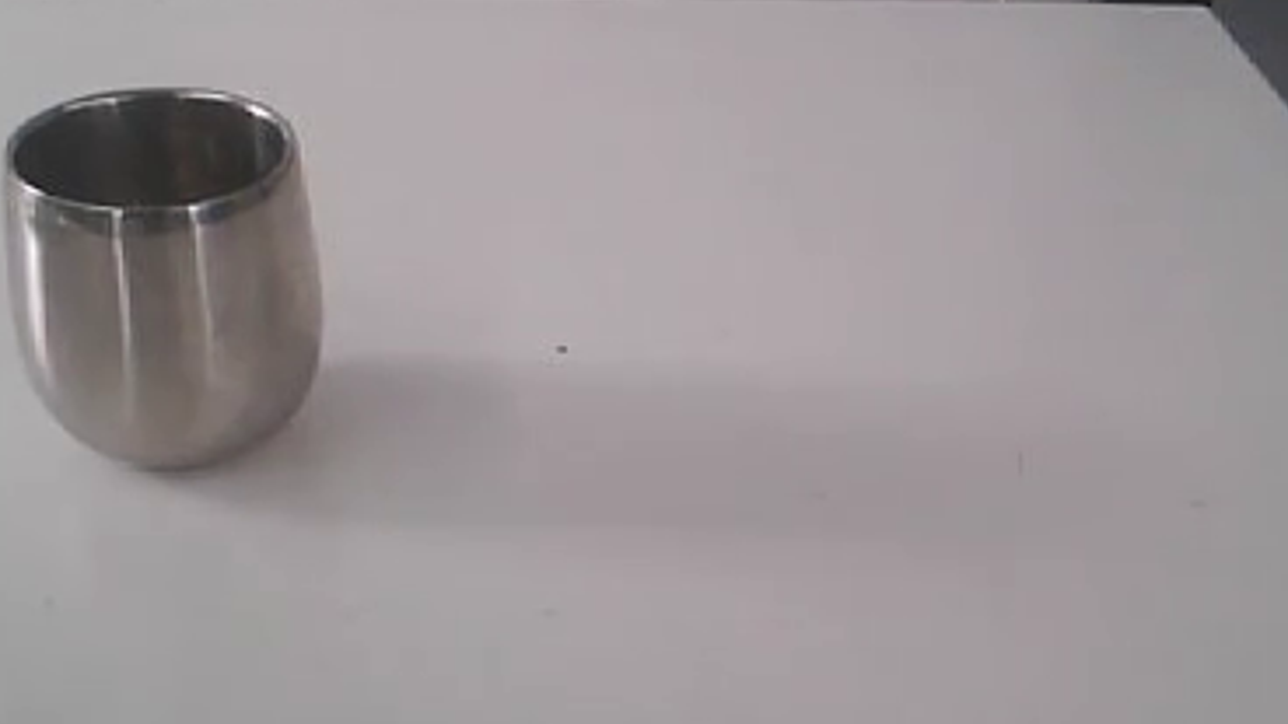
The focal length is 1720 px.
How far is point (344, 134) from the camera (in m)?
0.601
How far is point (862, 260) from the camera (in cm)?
53.0
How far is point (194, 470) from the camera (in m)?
0.438
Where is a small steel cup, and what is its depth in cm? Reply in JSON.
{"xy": [134, 292], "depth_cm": 39.4}
